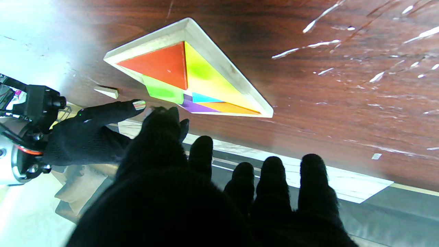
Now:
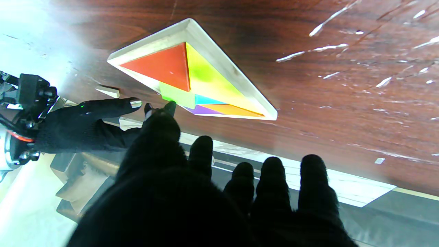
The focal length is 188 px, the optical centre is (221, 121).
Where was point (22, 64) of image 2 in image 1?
[20, 66]
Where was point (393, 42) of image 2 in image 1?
[384, 37]
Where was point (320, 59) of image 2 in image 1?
[314, 56]
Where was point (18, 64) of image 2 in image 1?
[16, 66]
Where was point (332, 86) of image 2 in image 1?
[327, 82]
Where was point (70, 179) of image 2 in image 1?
[69, 180]
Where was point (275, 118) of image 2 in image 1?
[271, 116]
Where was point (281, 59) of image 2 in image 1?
[276, 56]
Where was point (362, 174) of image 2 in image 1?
[360, 170]
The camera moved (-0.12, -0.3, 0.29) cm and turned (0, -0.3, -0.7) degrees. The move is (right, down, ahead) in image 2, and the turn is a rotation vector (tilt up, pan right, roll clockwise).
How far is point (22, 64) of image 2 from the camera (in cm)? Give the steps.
Match in image 1: (20, 66)
Lens distortion: small
With the camera's turn undone = (20, 66) rotated by (0, 0.3, 0.7) degrees = (23, 64)
Shift in x = 23 - 22 = 1 px, too small to triangulate
Depth by eye ≈ 39.3 cm
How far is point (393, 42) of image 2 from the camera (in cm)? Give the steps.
Match in image 1: (384, 37)
Lens distortion: small
With the camera's turn undone = (384, 37) rotated by (0, 0.3, 0.7) degrees = (387, 39)
Shift in x = 387 - 393 = -6 px, too small to triangulate
Depth by eye ≈ 10.7 cm
